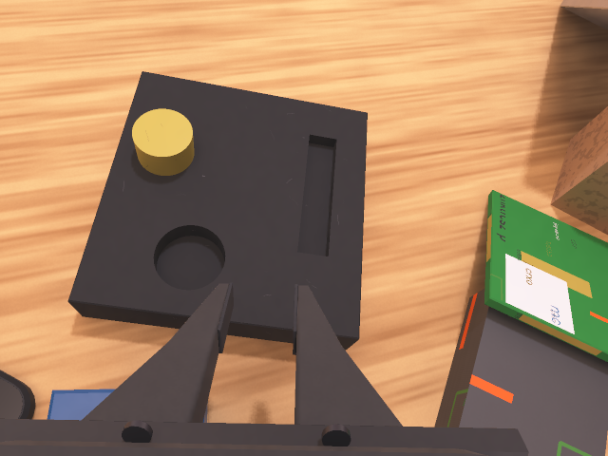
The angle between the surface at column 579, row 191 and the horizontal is 90°.
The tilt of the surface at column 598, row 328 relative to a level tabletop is 21°.
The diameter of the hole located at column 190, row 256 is 27 millimetres.
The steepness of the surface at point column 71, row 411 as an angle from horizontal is 0°.
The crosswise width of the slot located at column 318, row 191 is 13 millimetres.
